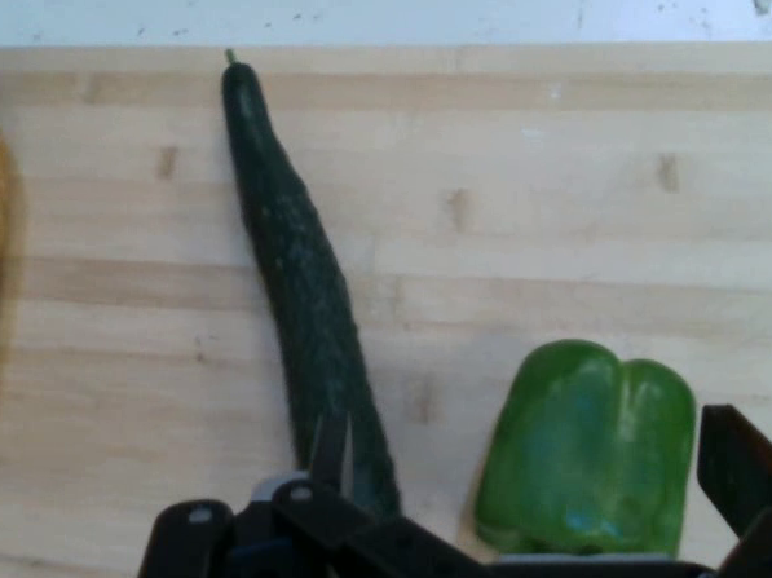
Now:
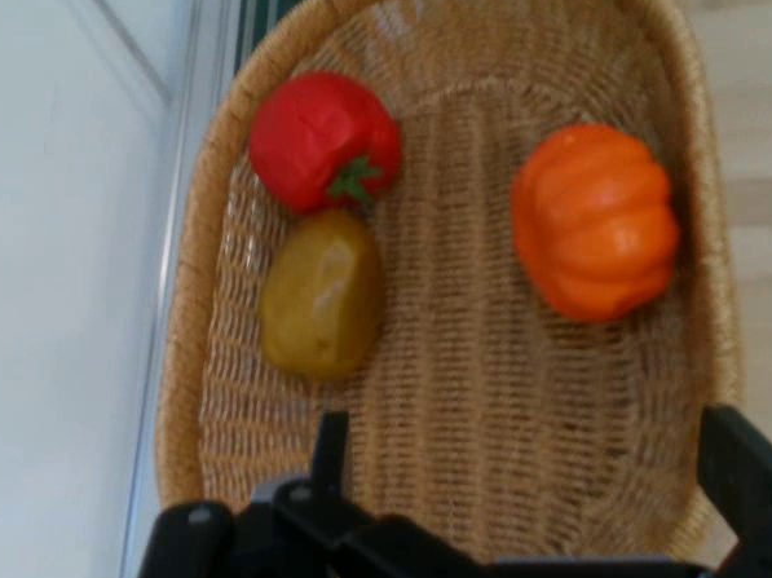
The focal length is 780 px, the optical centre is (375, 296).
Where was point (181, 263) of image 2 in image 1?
out of view
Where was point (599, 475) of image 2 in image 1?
out of view
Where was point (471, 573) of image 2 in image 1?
on the gripper
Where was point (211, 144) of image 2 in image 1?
out of view
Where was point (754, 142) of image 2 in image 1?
[90, 228]
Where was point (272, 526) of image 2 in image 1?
on the gripper
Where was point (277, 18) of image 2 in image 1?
out of view
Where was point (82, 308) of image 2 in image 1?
out of view
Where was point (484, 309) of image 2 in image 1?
out of view
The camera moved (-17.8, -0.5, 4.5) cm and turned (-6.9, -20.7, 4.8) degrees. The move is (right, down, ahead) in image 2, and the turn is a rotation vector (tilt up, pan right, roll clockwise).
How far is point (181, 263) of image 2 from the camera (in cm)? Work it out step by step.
In image 1: out of view, so can't triangulate
Depth by eye ≈ 41.5 cm
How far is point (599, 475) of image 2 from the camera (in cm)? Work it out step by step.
In image 1: out of view, so can't triangulate
Depth by eye ≈ 34.5 cm
